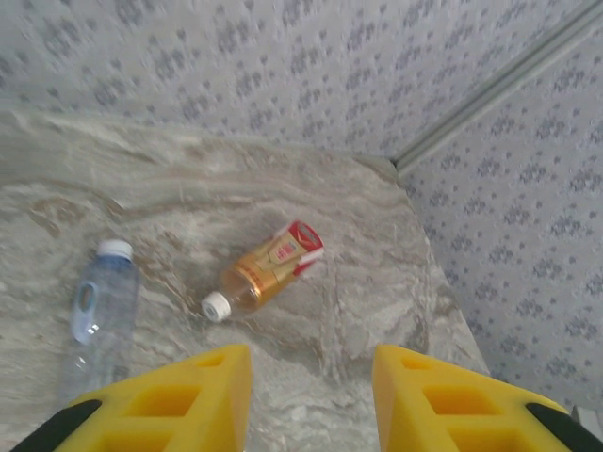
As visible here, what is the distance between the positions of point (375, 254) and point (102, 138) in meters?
0.472

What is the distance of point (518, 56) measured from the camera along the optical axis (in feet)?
2.249

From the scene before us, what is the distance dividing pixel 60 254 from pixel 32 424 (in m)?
0.158

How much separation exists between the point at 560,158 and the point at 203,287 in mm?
663

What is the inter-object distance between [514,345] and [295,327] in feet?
1.663

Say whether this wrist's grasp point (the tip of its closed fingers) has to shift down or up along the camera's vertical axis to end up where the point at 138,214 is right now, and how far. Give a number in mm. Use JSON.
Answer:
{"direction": "up", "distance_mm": 50}

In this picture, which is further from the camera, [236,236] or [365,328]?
[365,328]

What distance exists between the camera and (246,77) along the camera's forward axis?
0.526 m

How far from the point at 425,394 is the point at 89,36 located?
0.482m

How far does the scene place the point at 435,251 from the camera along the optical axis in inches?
34.31

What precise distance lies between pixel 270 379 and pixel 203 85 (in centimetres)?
40.3

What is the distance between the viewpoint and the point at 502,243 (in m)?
0.754

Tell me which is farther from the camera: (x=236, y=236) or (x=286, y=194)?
(x=286, y=194)

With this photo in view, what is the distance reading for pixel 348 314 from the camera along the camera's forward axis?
574mm

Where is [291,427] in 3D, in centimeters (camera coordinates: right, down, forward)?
(-1.7, 24.0, 43.9)

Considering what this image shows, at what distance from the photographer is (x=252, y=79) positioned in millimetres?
533

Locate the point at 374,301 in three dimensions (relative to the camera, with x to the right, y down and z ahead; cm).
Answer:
(11.5, 12.6, 62.0)

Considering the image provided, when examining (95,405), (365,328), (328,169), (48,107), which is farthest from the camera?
(328,169)

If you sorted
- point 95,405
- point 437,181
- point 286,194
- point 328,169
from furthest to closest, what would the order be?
point 437,181 → point 328,169 → point 286,194 → point 95,405

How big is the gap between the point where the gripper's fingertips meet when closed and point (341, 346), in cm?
46.9

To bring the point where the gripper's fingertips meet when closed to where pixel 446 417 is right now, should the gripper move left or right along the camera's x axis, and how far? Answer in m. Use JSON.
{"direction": "right", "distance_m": 0.021}

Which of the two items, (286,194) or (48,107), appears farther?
(286,194)

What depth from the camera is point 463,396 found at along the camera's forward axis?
0.229ft

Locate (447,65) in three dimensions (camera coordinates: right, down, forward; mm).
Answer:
(250, -286, 650)

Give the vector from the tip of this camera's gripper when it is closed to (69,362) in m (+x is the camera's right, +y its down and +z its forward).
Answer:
(-0.225, 0.093, 0.252)

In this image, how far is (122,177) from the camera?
0.465 metres

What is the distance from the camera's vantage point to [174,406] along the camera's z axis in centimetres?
7.2
